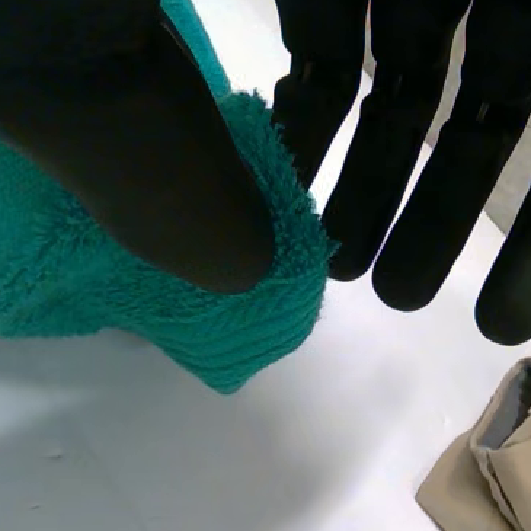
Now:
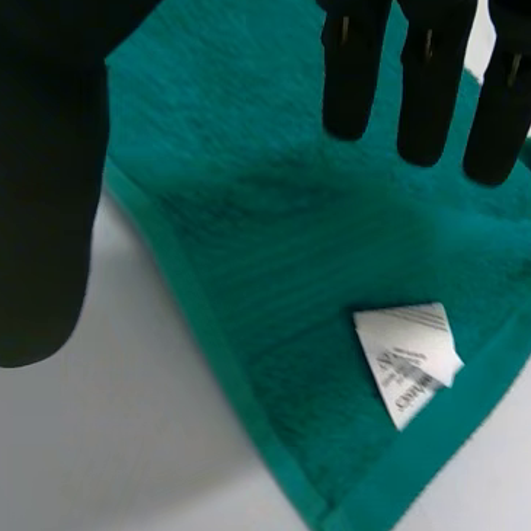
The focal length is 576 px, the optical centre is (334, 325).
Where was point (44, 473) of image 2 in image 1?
out of view
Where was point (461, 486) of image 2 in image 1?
out of view
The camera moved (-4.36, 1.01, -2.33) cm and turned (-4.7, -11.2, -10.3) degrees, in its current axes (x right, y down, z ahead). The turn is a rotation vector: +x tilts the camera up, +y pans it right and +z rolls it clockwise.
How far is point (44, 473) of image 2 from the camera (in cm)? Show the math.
In image 1: out of view, so can't triangulate
Depth by eye: about 13.0 cm
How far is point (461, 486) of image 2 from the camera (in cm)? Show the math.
In image 1: out of view, so can't triangulate
Depth by eye: about 21.0 cm
